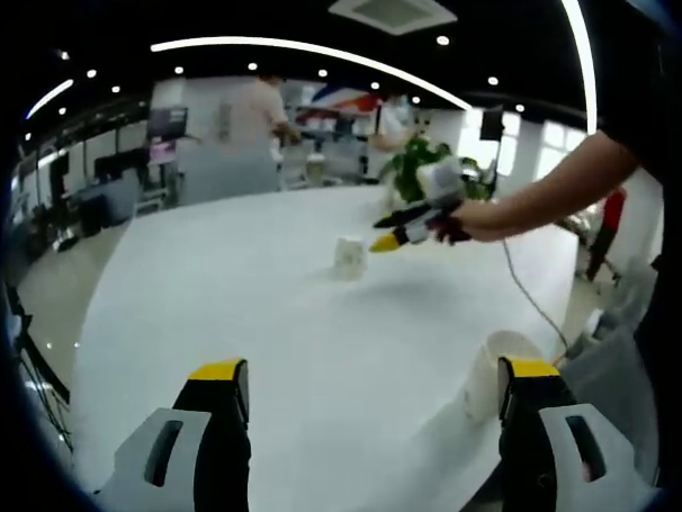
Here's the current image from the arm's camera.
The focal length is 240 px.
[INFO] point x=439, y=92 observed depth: 4.01 m
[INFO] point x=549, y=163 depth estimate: 3.23 m
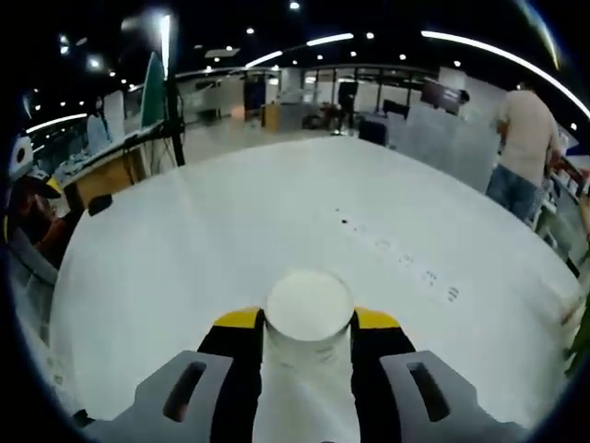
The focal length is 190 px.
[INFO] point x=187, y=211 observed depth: 0.32 m
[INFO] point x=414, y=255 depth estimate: 0.25 m
